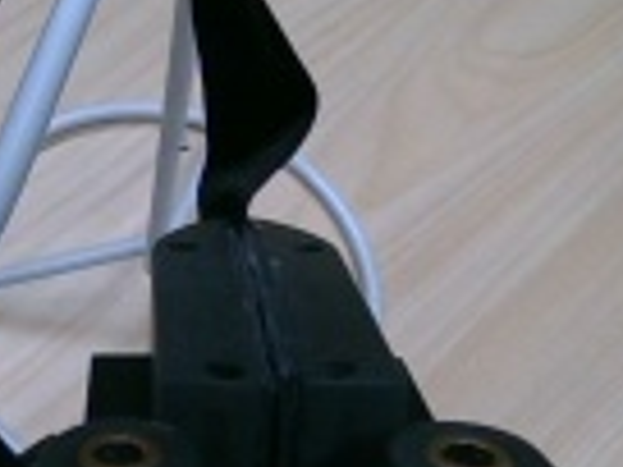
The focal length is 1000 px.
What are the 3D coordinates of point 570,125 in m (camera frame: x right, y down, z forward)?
(0.090, -0.037, 0.373)

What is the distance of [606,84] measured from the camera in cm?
38.7

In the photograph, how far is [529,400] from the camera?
31.2cm

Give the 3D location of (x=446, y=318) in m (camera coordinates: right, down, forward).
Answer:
(0.041, 0.027, 0.320)

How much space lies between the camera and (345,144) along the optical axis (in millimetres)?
346

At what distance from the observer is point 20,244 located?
299mm

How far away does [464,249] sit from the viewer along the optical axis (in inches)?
13.17

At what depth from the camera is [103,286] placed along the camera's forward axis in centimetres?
29.9

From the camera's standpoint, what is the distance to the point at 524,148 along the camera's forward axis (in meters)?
0.362

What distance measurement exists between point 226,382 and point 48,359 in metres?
0.209

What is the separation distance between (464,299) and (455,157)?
55 millimetres

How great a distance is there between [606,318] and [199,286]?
24.7 centimetres

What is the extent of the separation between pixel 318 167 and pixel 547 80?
9.9 centimetres

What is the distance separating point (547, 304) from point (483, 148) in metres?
0.061

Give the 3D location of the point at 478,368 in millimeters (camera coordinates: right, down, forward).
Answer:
(50, 42, 313)

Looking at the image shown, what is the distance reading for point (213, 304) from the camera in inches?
4.05

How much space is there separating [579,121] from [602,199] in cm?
3.3

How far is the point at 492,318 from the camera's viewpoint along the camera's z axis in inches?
12.73
